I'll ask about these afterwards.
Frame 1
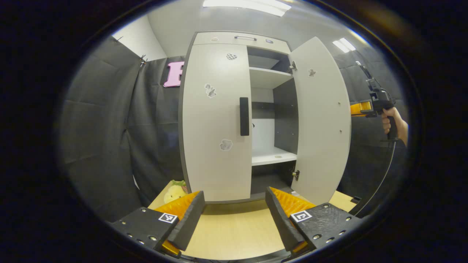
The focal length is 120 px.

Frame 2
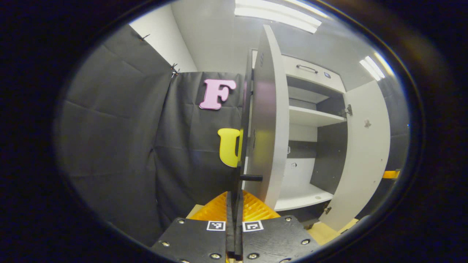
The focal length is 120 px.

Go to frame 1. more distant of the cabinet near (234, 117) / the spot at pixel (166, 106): spot at pixel (166, 106)
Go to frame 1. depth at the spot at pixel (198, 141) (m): 0.410
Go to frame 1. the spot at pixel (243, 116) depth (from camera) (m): 0.388
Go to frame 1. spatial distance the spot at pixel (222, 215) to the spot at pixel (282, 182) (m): 0.407
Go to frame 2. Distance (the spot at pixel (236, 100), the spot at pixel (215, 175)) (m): 0.490
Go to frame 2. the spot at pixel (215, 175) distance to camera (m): 0.603
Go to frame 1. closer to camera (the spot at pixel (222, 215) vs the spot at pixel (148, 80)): spot at pixel (222, 215)
